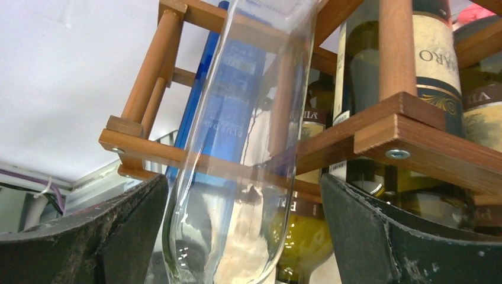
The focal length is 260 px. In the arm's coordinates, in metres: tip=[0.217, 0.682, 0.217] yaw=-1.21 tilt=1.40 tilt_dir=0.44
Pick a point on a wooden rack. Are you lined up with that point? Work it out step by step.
Wooden rack: pixel (408, 124)
Going straight down, the gripper lands at: (244, 179)
Offset right in the image ≈ 0.078 m
Offset up in the image ≈ -0.010 m (measured in the arm's xy plane; from this camera angle, the point appears above the landing spot)
Image right, in the arm's axes = (cos(yaw), sin(yaw)) = (cos(-1.21), sin(-1.21)) = (0.353, -0.936)
Image up, in the arm's axes = (-sin(yaw), cos(yaw)) = (0.936, 0.353)
Move = offset right × image right + offset up × image up = 0.078 × (0.353, -0.936) + (-0.010) × (0.936, 0.353) = (0.018, -0.077) m
Target = tip + move = (0.217, 0.682) + (0.018, -0.077) = (0.235, 0.605) m
Length of the move = √(0.018² + (-0.077)²) = 0.079 m
Lined up (within 0.02 m)? 0.079 ≥ 0.02, so no
